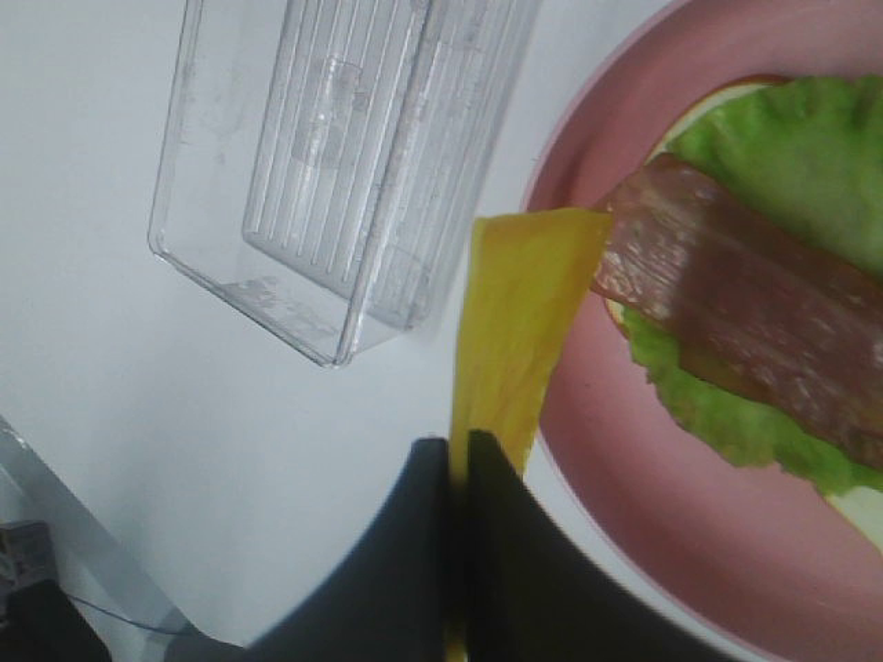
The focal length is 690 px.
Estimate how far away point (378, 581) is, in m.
0.075
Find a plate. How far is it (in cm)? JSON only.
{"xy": [742, 545], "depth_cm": 23.2}
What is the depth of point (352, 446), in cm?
34.2
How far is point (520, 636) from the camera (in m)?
0.063
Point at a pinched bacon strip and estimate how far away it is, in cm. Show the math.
Location: (737, 288)
Edge pixels: (727, 363), (801, 243)
Span in the image = sqrt((801 - 727)^2 + (363 - 243)^2) = 141 px
Physical span: about 4.0 cm
Distance = focal length * physical span / span in the image = 690 * 4.0 / 141 = 19.6 cm
